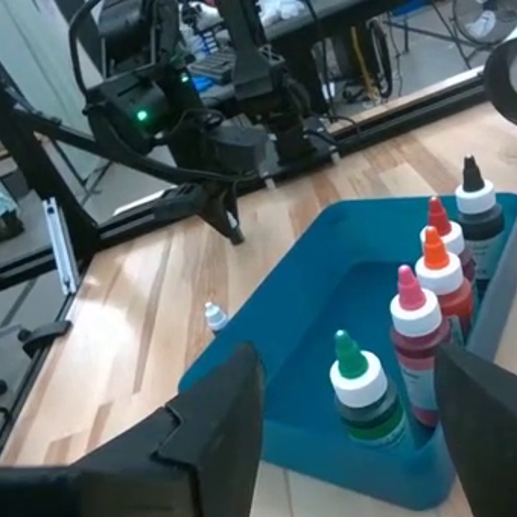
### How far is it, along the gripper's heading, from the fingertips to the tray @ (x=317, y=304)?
33.5 cm

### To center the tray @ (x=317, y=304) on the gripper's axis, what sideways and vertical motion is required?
right 0.2 cm; down 13.4 cm

